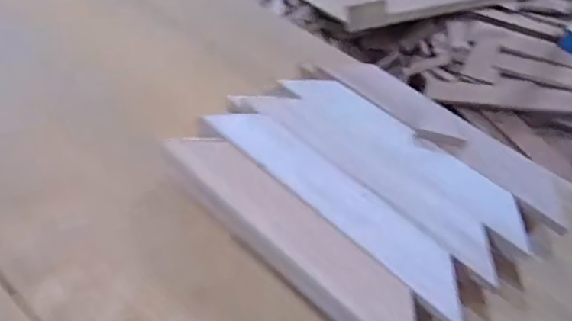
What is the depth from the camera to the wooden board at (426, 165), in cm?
63.1
